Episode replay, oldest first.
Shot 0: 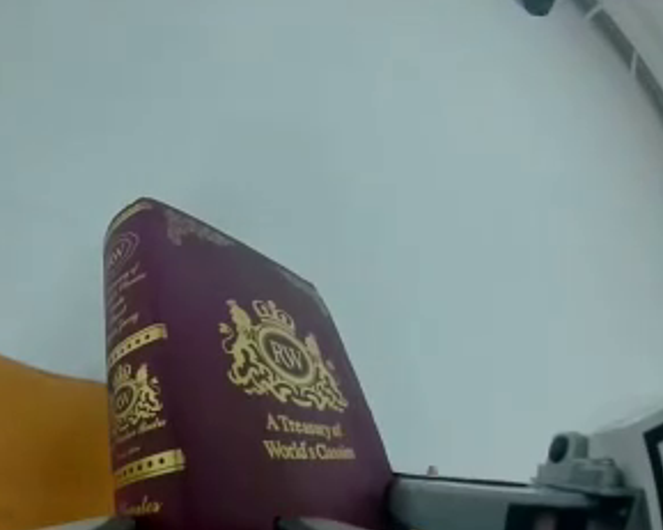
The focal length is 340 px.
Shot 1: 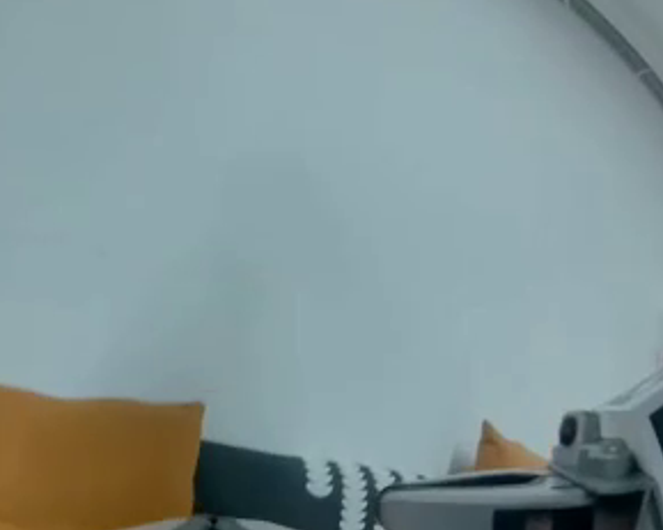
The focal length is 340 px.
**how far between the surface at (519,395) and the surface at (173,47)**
108.6cm.

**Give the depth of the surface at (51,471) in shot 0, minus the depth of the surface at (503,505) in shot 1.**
15.1cm.

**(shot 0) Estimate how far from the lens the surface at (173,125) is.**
61.0cm.

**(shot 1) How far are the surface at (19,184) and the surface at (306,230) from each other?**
55.1cm.

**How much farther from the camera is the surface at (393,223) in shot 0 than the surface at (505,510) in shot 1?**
63.3cm.

